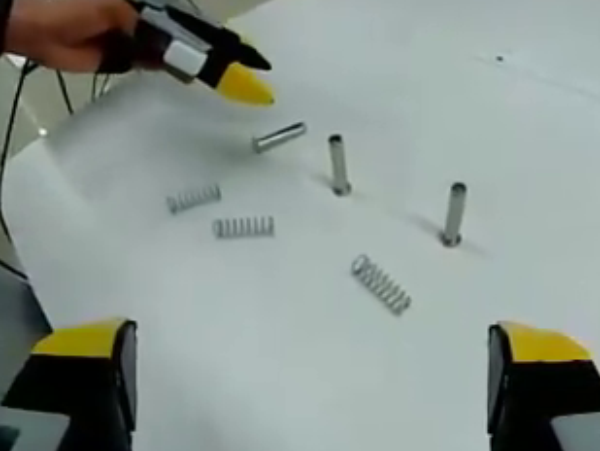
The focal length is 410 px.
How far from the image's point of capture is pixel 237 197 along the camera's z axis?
378 millimetres

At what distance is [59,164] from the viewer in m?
0.466

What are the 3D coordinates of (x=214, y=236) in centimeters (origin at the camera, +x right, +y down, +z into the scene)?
(-7.4, 1.0, 35.2)

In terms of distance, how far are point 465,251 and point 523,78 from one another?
11.08 inches

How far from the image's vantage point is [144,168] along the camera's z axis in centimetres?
43.1

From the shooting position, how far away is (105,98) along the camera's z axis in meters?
0.566

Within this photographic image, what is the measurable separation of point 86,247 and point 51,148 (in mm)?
230

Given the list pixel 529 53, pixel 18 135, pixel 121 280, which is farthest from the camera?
pixel 18 135

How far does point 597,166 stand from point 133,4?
449 mm

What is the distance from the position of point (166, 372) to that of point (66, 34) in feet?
0.894

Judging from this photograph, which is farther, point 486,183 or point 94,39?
point 486,183

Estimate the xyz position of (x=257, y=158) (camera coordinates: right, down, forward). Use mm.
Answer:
(-43, -68, 412)

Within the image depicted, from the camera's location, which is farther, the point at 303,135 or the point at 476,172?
the point at 303,135

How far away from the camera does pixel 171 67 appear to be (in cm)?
29.2

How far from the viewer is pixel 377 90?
0.460 meters

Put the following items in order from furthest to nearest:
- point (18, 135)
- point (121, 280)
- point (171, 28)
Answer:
1. point (18, 135)
2. point (121, 280)
3. point (171, 28)

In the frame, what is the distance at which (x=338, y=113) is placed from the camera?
44.0 centimetres

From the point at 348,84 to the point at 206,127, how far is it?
7.06 inches

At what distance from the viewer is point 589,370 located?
6.8cm

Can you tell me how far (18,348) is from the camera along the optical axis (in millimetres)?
290

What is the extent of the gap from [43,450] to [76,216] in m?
0.401

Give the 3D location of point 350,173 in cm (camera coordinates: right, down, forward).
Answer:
(4.7, -4.7, 37.6)
